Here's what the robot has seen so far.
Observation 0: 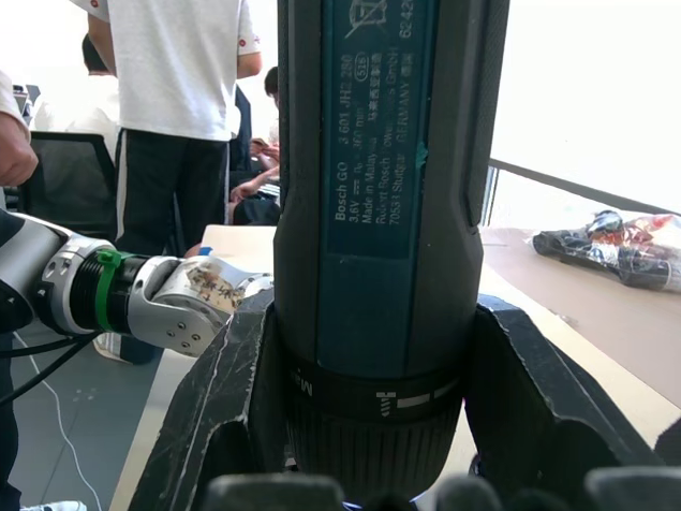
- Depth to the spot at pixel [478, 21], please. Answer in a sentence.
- Judging by eye, the spot at pixel [478, 21] is 5.9 cm from the camera.
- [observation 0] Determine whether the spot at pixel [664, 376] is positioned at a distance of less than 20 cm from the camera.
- No.
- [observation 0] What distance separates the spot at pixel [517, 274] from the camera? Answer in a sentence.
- Along the camera's viewing axis, the spot at pixel [517, 274] is 57.3 cm out.
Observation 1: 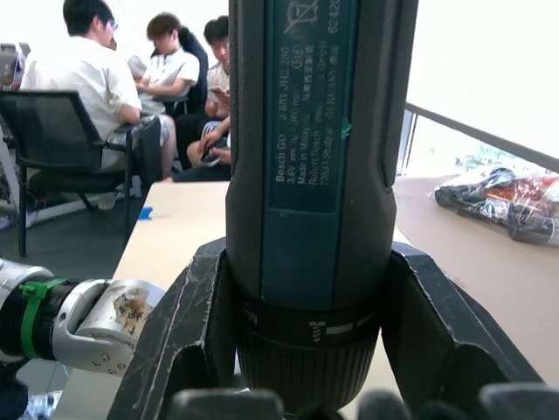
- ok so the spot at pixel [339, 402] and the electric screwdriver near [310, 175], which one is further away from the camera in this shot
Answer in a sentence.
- Between the electric screwdriver near [310, 175] and the spot at pixel [339, 402], the one that lies farther from the camera is the spot at pixel [339, 402].
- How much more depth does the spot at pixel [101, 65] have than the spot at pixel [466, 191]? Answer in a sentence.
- The front-to-back separation from the spot at pixel [466, 191] back to the spot at pixel [101, 65] is 79.8 cm.
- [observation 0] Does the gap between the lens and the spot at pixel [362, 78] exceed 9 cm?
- No.
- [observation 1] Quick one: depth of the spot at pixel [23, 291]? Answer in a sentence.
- From the lens, the spot at pixel [23, 291] is about 22.9 cm away.
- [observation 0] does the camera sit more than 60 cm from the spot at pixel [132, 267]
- No.
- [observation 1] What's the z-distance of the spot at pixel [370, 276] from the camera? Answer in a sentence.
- The distance from the camera to the spot at pixel [370, 276] comes out to 7.1 cm.
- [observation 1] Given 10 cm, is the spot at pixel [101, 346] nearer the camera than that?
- No.
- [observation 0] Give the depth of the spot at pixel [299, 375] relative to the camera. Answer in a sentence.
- The spot at pixel [299, 375] has a depth from the camera of 7.6 cm.
